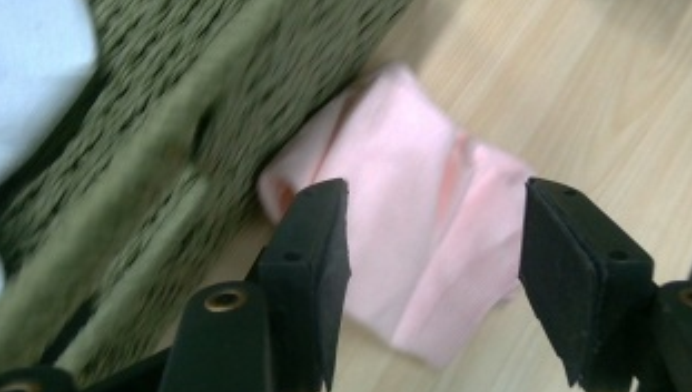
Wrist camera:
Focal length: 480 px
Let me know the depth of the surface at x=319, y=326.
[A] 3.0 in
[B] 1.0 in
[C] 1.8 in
[A] 3.0 in
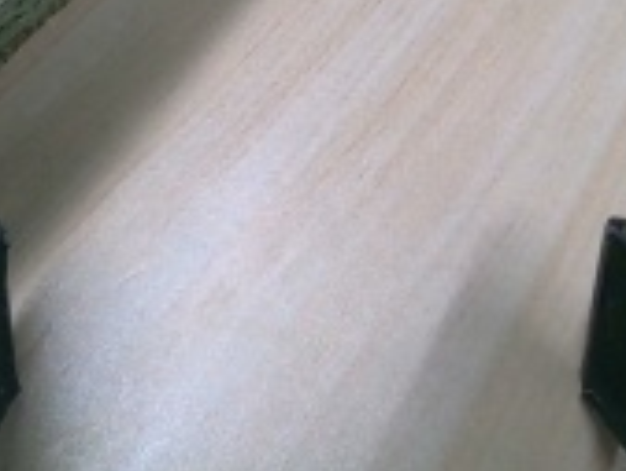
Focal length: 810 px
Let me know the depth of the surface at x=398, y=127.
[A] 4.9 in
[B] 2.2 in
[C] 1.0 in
[A] 4.9 in
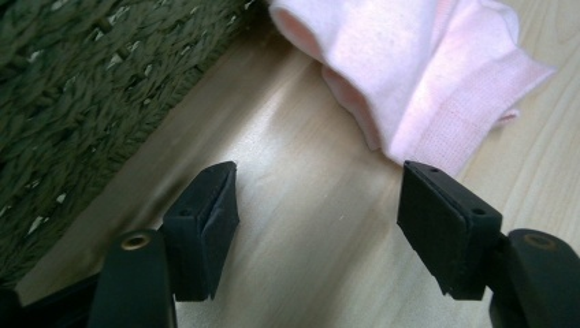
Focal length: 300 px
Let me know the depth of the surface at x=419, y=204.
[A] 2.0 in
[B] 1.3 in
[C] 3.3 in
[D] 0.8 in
[C] 3.3 in
